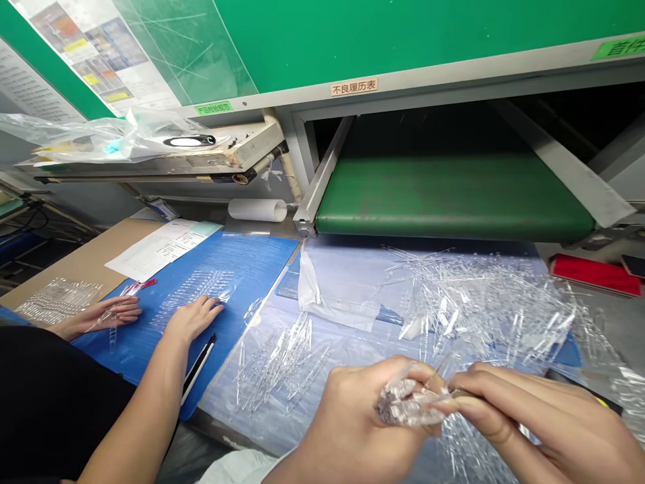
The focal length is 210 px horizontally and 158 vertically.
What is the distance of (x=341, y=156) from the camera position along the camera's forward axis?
62.5cm

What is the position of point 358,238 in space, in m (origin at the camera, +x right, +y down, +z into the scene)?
(0.092, -0.013, 0.558)

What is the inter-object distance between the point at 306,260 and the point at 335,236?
0.119m

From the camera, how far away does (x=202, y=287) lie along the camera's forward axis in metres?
0.503

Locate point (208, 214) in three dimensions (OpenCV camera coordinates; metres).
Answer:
(-0.418, -0.132, 0.745)

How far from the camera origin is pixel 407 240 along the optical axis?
1.767 ft

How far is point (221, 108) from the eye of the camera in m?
0.393

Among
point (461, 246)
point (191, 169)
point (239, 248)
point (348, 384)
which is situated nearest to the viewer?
point (348, 384)

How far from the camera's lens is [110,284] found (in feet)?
2.692

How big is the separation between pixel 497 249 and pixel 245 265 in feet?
1.911

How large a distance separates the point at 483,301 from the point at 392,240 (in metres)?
0.234

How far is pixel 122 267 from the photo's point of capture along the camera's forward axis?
23.00 inches

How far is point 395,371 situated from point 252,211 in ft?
1.972

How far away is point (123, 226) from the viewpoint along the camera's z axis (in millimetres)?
791

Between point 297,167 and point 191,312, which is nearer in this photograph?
point 191,312

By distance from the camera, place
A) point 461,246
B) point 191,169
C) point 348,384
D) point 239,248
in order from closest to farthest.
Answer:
point 348,384
point 191,169
point 461,246
point 239,248

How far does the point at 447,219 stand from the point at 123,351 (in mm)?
728

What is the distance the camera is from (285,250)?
559mm

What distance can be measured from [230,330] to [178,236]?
468mm

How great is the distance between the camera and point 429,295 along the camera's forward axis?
0.409 metres

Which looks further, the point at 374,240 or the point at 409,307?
the point at 374,240

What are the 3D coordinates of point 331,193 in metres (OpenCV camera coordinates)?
(0.020, -0.146, 0.487)

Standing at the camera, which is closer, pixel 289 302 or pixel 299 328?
pixel 299 328
